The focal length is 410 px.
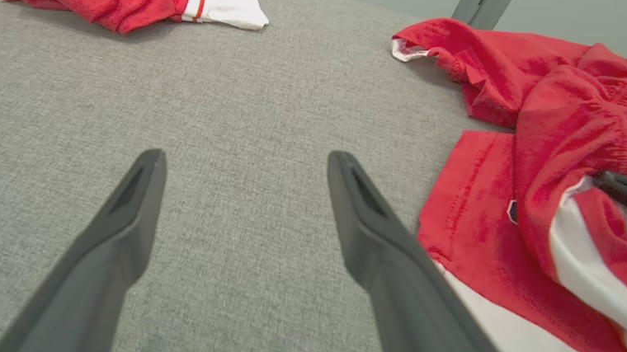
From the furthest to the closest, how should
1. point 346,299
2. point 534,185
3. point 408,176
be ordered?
point 408,176 > point 534,185 > point 346,299

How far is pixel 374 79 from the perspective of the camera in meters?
0.30

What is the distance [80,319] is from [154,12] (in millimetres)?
251

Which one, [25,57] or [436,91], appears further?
[436,91]

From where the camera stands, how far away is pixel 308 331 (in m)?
0.17

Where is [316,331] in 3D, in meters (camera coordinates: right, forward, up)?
(0.001, 0.172, -0.063)

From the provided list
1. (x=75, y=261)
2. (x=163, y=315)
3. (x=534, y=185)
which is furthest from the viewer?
(x=534, y=185)

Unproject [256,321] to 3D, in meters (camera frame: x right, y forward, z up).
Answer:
(-0.024, 0.167, -0.060)

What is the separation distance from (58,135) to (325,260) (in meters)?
0.15

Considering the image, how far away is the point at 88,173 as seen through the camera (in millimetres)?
183

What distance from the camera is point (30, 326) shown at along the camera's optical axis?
2.16 inches

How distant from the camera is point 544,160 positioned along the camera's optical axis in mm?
227

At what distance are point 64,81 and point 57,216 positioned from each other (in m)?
0.10

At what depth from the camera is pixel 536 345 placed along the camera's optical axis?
19.7 cm

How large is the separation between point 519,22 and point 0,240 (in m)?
0.80

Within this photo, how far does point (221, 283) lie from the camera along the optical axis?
6.74 inches

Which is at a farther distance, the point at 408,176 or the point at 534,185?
the point at 408,176

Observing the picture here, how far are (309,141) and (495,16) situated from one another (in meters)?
0.63

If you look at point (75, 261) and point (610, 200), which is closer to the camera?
point (75, 261)

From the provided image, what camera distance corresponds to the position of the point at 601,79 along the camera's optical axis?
0.922ft

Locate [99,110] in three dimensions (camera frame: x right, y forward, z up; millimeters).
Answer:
(-121, 209, 37)

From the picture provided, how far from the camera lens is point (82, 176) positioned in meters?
0.18

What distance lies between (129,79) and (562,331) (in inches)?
10.13
